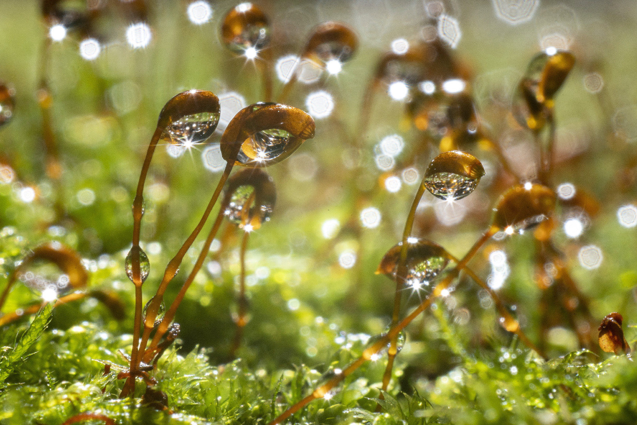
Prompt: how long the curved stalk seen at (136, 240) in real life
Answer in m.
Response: 0.015 meters

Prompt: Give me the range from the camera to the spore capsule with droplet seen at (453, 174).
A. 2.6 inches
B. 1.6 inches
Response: B. 1.6 inches

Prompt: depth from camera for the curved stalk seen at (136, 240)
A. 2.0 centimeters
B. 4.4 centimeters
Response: B. 4.4 centimeters

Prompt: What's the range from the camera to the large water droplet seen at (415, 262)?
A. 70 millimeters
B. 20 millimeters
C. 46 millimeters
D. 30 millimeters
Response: C. 46 millimeters

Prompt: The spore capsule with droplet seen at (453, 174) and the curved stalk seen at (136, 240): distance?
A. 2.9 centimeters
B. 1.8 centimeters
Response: B. 1.8 centimeters

